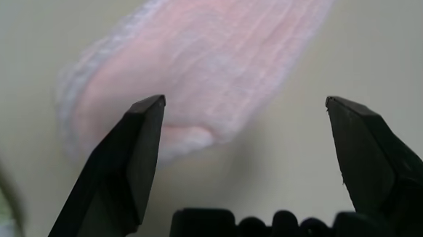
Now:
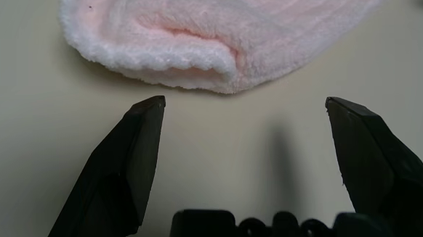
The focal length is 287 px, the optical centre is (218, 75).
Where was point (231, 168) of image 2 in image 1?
[293, 144]
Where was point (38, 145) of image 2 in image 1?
[168, 156]
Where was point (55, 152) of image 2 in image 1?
[180, 159]
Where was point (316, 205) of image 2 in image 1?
hidden
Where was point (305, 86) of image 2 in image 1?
[334, 68]
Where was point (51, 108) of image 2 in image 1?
[165, 129]
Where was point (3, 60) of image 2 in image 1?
[120, 101]
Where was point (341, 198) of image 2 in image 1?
hidden
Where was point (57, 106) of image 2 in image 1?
[168, 127]
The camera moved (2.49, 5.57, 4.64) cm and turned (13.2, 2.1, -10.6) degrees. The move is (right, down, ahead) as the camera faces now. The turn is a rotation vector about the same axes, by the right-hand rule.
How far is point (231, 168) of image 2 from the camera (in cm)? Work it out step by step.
In image 1: (293, 144)
Lens distortion: small
Without the rotation = (293, 144) rotated by (-13.2, -2.1, 10.6) degrees = (267, 231)
Disparity in y = 231 − 168 = 63 px
Pixels from centre = 231 − 75 = 156 px
Depth = (focal length × move down − pixels from centre × move ahead) / disparity = (287 × 5.57 − 156 × 4.64) / 63 = (1598.59 − 723.84) / 63 = 874.75 / 63 = 13.9 cm
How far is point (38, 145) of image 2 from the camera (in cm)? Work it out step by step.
In image 1: (168, 156)
Lens distortion: small
Without the rotation = (168, 156) rotated by (-13.2, -2.1, 10.6) degrees = (130, 221)
Disparity in x = 130 − 38 = 92 px
Pixels from centre = 130 − 218 = -88 px
Depth = (focal length × move right − pixels from centre × move ahead) / disparity = (287 × 2.49 − (-88) × 4.64) / 92 = (714.63 − (-408.32)) / 92 = 1122.95 / 92 = 12.2 cm
